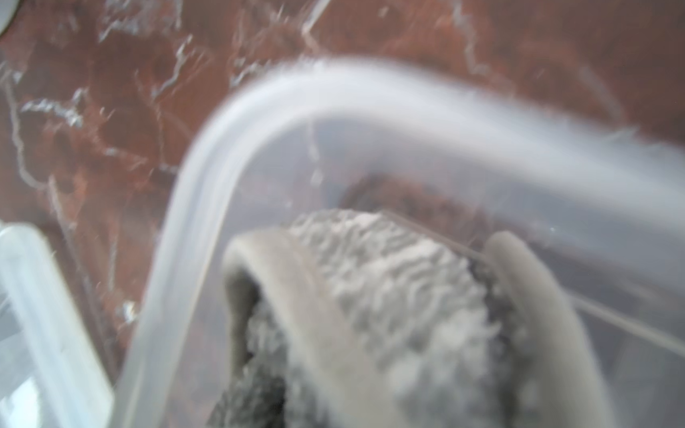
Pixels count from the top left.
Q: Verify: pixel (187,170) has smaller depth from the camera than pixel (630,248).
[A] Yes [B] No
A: [B] No
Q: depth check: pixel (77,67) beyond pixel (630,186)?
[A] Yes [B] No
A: [A] Yes
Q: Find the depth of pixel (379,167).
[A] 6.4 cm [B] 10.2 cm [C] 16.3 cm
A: [B] 10.2 cm
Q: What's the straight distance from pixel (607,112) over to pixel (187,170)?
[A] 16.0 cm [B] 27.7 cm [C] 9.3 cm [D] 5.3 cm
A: [A] 16.0 cm
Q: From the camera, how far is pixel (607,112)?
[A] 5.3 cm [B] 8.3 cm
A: [B] 8.3 cm
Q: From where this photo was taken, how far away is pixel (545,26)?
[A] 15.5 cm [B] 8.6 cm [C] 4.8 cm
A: [B] 8.6 cm
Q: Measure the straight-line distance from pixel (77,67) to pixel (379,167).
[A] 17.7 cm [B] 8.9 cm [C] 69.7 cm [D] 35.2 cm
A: [A] 17.7 cm
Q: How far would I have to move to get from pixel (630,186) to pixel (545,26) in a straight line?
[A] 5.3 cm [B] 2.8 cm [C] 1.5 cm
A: [A] 5.3 cm
